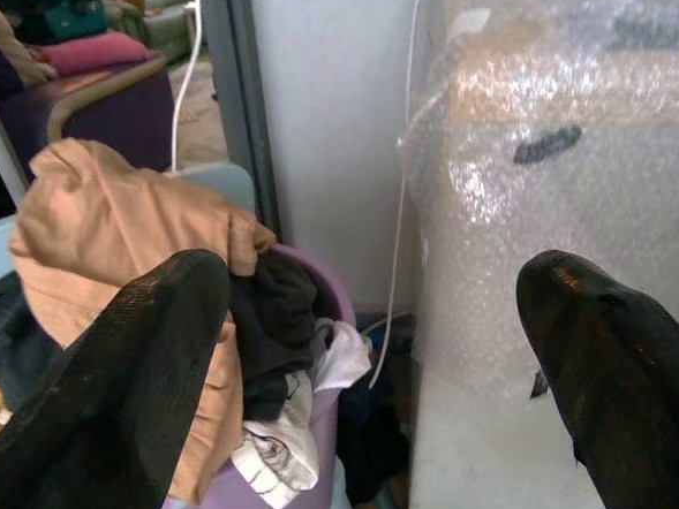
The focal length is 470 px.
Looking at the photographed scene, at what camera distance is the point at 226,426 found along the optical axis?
1.018ft

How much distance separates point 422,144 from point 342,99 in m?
0.540

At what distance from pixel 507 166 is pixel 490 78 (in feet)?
0.238

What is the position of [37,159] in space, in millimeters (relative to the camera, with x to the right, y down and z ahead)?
(-292, -92, 444)

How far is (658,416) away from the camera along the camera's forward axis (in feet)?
0.203

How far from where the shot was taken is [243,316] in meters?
0.343

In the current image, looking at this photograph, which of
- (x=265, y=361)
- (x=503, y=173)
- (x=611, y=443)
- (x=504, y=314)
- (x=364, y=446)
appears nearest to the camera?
(x=611, y=443)

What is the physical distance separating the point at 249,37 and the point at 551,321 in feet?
2.886

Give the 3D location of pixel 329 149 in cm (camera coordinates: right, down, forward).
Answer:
(-2.2, -21.9, 95.7)

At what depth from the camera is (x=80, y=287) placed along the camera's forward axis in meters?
0.343

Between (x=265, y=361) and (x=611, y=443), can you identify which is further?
(x=265, y=361)

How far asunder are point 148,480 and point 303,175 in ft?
3.101

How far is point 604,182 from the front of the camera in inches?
14.99

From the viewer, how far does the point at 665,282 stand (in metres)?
0.415

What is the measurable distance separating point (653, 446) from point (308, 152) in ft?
3.080

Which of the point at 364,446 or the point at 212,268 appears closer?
the point at 212,268

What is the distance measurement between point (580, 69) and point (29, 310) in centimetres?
46.3

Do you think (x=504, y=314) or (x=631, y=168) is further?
(x=504, y=314)

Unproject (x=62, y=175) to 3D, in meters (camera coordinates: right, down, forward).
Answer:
(-0.244, -0.070, 0.406)

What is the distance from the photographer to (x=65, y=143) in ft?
1.482

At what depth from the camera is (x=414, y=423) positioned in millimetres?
658

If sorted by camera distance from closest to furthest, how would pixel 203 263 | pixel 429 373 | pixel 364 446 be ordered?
pixel 203 263 < pixel 429 373 < pixel 364 446

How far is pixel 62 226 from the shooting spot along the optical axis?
1.226 feet
